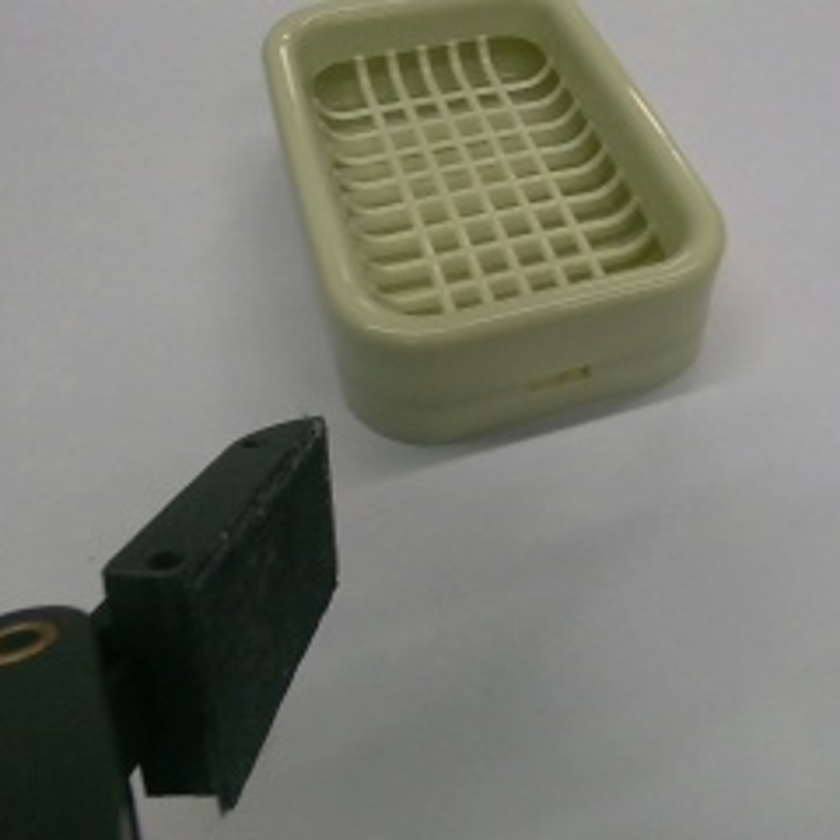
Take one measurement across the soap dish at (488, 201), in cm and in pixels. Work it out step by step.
Real span: about 8.3 cm
Opposite edges: (314, 244), (677, 152)
Apparent span = sqrt((677 - 314)^2 + (244 - 152)^2) = 374 px
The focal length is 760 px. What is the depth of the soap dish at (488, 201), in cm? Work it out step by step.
Depth = focal length * real span / apparent span = 760 * 8.3 / 374 = 16.9 cm
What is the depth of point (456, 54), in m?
0.212
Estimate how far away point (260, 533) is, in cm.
7.5
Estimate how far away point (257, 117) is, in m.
0.224
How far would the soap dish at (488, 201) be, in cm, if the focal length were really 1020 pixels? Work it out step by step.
Depth = focal length * real span / apparent span = 1020 * 8.3 / 374 = 22.6 cm
